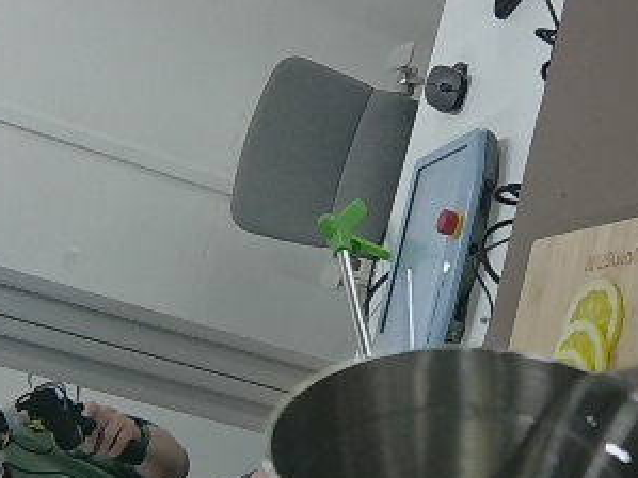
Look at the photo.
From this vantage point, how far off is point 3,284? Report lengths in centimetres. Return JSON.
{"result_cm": 65}

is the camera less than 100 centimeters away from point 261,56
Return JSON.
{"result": false}

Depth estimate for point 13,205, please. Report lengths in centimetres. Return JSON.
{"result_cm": 259}

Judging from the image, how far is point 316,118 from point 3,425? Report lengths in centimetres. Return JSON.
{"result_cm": 131}

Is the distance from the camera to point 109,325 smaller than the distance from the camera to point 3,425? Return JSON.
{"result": true}

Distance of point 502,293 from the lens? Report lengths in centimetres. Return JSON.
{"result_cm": 75}

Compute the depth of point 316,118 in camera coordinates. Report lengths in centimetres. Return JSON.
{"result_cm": 241}

